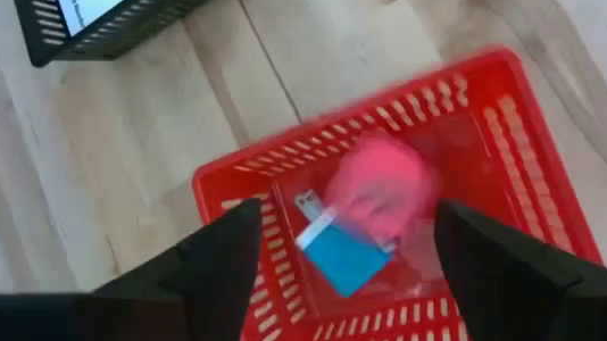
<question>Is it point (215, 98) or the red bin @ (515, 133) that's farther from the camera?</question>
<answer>My answer is point (215, 98).</answer>
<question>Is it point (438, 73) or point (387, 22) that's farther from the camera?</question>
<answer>My answer is point (387, 22).</answer>
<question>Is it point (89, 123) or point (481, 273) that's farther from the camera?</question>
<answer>My answer is point (89, 123).</answer>
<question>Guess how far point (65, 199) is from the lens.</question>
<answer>It's 300 millimetres away.</answer>
